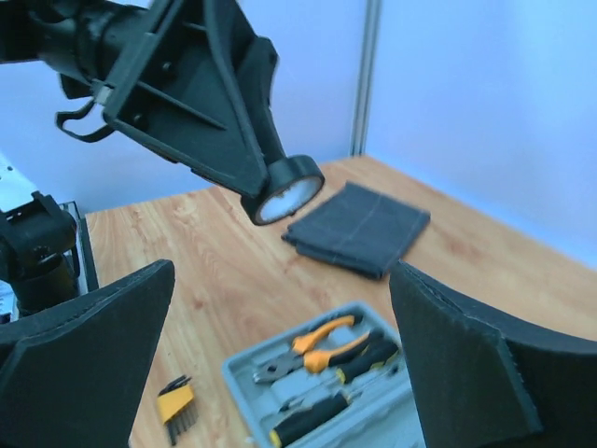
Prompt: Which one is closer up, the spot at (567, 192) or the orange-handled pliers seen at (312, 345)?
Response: the orange-handled pliers seen at (312, 345)

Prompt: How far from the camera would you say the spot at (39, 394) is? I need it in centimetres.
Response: 7.2 centimetres

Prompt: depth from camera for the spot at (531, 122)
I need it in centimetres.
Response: 63.7 centimetres

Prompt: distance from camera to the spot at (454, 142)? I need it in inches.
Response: 30.6 inches

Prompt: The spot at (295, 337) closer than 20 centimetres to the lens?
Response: nope

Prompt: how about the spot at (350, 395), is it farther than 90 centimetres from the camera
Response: nope

